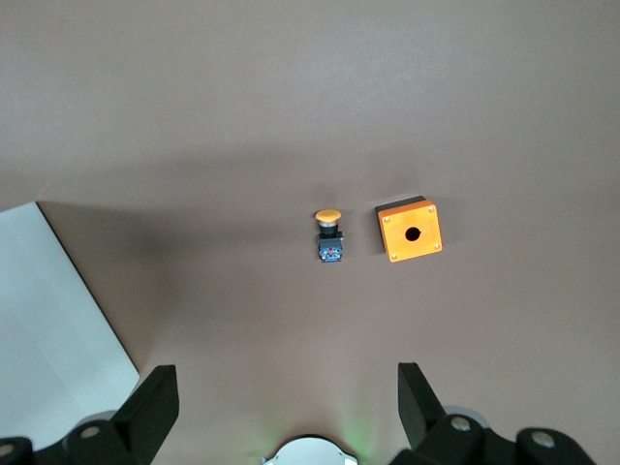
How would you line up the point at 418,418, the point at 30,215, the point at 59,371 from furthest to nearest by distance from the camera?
the point at 30,215, the point at 59,371, the point at 418,418

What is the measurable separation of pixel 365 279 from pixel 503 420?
0.408 metres

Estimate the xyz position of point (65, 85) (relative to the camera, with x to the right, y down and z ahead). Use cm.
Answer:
(-34.8, -20.9, 52.3)

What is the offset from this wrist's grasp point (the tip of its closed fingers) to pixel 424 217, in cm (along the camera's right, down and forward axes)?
(16.8, -8.3, 36.1)

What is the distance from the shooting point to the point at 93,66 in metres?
0.515

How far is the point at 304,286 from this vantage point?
24.50 inches

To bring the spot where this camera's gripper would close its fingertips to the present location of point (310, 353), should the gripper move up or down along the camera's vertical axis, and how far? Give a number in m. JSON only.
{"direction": "down", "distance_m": 0.151}

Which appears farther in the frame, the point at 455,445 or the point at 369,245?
the point at 369,245

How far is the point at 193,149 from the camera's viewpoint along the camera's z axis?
552 millimetres

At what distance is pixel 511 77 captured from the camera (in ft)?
1.713

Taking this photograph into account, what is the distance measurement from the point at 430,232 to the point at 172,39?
1.456 feet

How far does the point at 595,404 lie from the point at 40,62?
3.554 ft

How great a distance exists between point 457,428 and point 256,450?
2.456ft

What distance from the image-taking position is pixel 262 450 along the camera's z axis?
73.3 centimetres

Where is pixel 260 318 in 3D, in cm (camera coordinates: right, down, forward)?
(-8.9, 14.4, 64.1)

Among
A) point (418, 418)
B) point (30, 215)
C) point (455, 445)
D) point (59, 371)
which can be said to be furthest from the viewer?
point (30, 215)

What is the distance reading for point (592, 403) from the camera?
2.297 feet

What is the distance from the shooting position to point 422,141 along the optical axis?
549 mm

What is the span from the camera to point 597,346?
66.0 cm

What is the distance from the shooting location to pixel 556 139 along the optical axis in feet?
1.801

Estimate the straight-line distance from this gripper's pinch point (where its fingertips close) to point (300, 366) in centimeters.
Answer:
53.9

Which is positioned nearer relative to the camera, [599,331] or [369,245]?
[369,245]

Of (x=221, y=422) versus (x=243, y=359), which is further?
(x=221, y=422)

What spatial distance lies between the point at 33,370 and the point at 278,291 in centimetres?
34.5

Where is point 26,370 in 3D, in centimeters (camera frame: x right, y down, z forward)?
(-35.7, 17.1, 46.4)

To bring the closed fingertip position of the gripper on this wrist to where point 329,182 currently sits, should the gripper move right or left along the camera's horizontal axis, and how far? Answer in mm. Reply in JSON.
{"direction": "right", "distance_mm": 37}

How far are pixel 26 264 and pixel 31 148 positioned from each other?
0.174 metres
